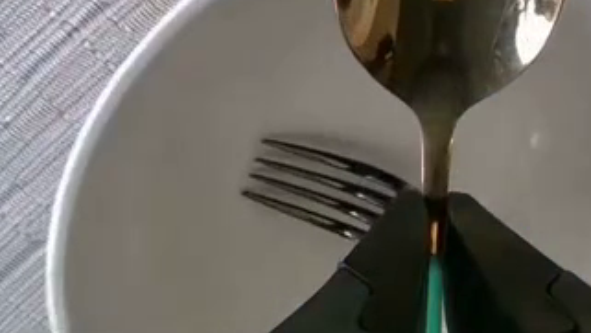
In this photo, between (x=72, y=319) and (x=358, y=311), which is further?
(x=72, y=319)

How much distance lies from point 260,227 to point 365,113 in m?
0.05

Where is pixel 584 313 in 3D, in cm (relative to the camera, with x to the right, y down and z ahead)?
(3.1, 1.6, 6.1)

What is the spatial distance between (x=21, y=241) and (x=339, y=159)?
0.10m

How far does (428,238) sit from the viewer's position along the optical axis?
85 mm

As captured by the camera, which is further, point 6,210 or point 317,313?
point 6,210

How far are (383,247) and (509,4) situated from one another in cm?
4.3

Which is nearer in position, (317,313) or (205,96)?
(317,313)

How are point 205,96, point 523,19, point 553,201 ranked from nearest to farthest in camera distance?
1. point 523,19
2. point 205,96
3. point 553,201

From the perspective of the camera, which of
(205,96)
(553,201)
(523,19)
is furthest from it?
(553,201)

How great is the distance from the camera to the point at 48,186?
0.18m

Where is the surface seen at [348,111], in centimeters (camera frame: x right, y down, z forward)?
(1.6, -1.6, 17.7)

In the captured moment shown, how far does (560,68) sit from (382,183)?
2.63 inches

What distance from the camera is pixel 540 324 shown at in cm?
6.0

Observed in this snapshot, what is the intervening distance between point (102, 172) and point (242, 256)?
0.05 metres

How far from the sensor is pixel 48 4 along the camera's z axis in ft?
0.54

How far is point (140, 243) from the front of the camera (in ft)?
0.60

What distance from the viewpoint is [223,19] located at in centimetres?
16.4

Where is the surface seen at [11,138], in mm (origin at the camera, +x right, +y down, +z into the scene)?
(-77, -8, 178)

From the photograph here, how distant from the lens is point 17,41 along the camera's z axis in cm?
16.9

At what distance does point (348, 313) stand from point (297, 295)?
0.14m

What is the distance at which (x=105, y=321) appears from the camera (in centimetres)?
18.9

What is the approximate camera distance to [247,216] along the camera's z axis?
0.18 m
